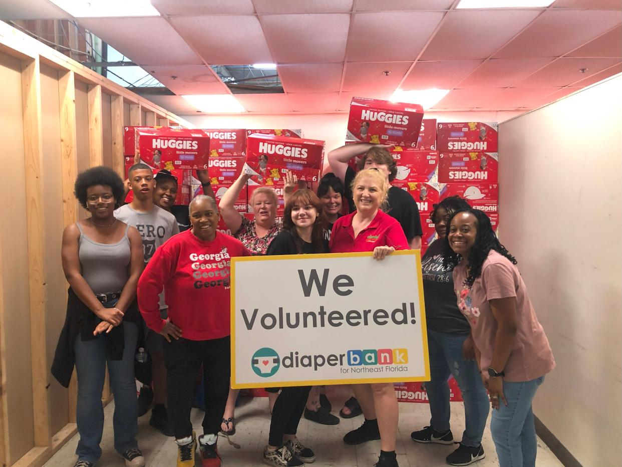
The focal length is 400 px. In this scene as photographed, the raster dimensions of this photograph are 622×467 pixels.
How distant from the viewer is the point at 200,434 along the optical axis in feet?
8.17

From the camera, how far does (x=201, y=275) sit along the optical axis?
6.23ft

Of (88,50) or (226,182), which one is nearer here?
(226,182)

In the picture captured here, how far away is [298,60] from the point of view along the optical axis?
4.56 m

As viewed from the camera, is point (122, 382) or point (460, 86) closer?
point (122, 382)

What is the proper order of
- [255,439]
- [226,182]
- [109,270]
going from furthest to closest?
[226,182] > [255,439] > [109,270]

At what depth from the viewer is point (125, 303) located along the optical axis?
205cm

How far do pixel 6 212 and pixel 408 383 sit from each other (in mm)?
2700

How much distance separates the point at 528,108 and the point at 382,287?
6.54 meters

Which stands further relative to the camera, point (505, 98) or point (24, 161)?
point (505, 98)

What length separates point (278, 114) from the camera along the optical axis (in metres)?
7.28

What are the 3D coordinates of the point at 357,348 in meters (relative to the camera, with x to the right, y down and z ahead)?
(0.21, 0.51, 1.78)

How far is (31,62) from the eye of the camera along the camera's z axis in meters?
2.13

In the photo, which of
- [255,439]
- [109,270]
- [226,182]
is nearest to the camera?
[109,270]

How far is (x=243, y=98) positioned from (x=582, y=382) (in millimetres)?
5503

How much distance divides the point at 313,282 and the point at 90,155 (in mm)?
2024

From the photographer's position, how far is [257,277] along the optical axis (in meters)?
1.80

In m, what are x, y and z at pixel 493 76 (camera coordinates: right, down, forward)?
(2.36, -2.03, 5.17)

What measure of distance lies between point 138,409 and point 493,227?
112 inches

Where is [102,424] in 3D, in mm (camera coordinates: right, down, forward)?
(-1098, 1003, 2107)

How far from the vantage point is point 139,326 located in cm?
220

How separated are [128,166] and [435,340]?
2.52 meters

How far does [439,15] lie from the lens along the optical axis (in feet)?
11.6
